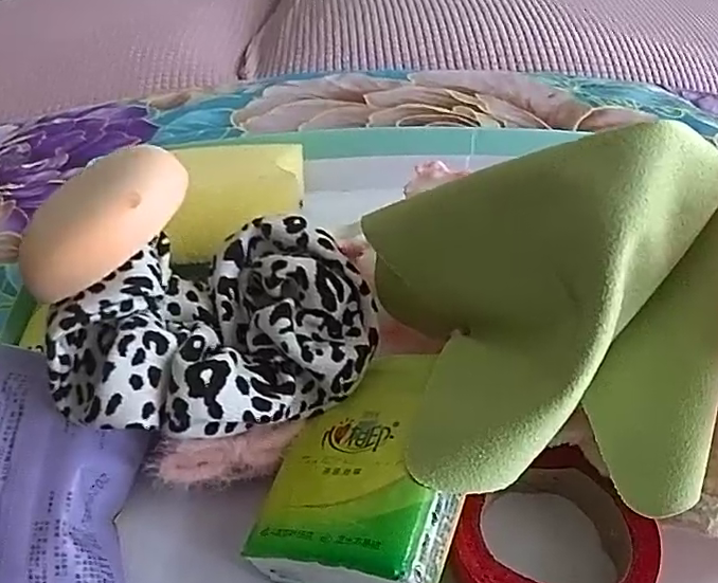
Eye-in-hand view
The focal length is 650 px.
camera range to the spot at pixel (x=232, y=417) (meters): 0.15
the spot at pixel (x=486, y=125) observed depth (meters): 0.34
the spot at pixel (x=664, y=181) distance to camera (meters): 0.13
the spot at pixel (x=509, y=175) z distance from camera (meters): 0.14
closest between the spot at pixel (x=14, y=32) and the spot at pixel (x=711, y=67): spot at pixel (x=711, y=67)
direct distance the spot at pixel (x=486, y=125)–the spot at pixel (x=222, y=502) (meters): 0.25
